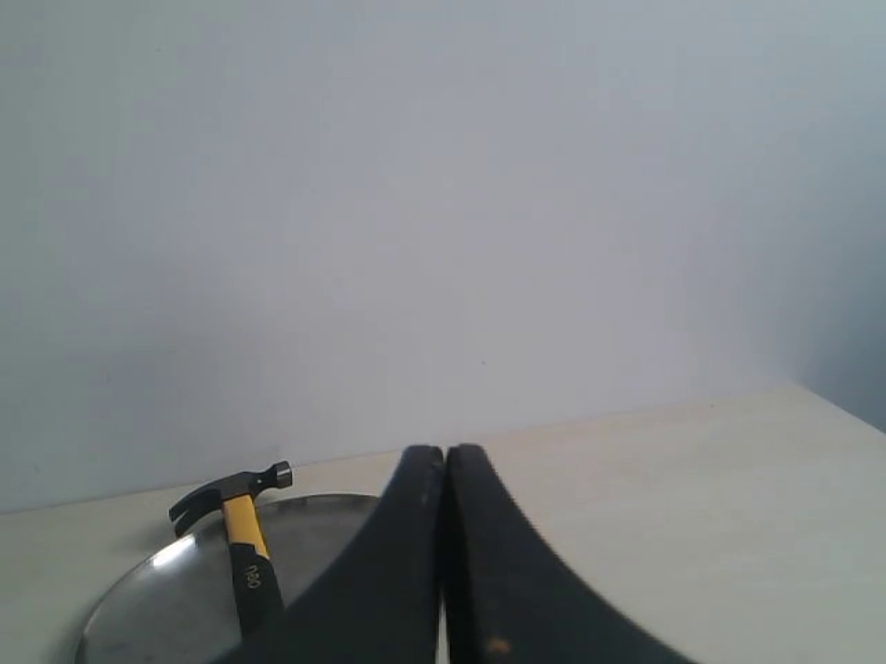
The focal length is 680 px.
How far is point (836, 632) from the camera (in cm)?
40.1
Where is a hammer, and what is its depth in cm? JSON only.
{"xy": [231, 494], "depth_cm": 55.6}
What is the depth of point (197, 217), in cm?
58.9
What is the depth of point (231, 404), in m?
0.658
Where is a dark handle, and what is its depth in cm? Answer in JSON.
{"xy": [256, 588], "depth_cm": 45.8}
